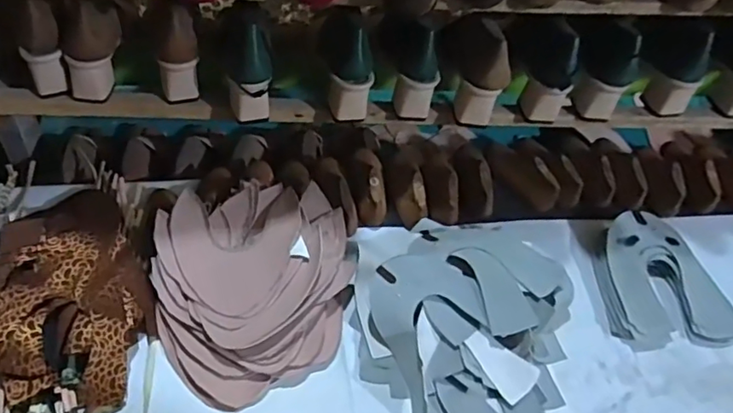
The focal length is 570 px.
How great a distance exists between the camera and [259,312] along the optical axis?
2.101 feet

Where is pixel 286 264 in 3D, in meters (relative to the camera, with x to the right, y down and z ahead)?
(-0.096, 0.067, 0.669)

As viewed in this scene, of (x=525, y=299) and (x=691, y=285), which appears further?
(x=691, y=285)

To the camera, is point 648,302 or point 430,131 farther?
point 430,131

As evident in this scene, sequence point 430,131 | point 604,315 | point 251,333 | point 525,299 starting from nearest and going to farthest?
point 251,333 → point 525,299 → point 604,315 → point 430,131

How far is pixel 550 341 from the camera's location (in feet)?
2.46

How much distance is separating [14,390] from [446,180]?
583 mm

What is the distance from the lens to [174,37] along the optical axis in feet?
2.25

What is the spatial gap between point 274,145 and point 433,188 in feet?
1.10

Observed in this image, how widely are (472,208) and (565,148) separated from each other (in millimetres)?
233

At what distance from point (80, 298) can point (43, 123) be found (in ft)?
1.77

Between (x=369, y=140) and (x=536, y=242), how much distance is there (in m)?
0.30

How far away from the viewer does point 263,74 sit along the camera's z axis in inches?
27.19

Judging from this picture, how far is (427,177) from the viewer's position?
838 mm

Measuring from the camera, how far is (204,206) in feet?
2.33

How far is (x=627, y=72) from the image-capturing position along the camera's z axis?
0.81 m

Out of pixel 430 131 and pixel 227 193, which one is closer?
pixel 227 193

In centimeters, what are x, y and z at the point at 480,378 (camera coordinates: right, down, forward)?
(12.5, 19.4, 68.2)

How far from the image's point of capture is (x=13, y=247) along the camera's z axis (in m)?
0.61

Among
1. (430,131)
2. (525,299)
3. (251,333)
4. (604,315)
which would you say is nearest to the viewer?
(251,333)

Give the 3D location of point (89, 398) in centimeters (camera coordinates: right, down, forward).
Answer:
(-29.2, 20.1, 57.6)

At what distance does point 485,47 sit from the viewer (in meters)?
0.76

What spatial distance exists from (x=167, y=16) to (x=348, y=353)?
0.47 meters
